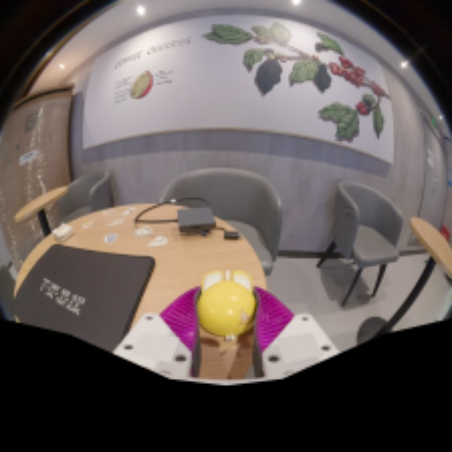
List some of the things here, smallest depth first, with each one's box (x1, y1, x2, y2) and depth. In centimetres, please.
1. round wooden table: [16, 204, 266, 379]; 25.6 cm
2. white sticker: [147, 236, 167, 246]; 31.7 cm
3. white sticker: [133, 226, 153, 236]; 34.5 cm
4. gray chair: [161, 167, 282, 274]; 107.8 cm
5. gray chair: [317, 182, 404, 305]; 119.9 cm
6. gray chair: [56, 172, 113, 222]; 132.0 cm

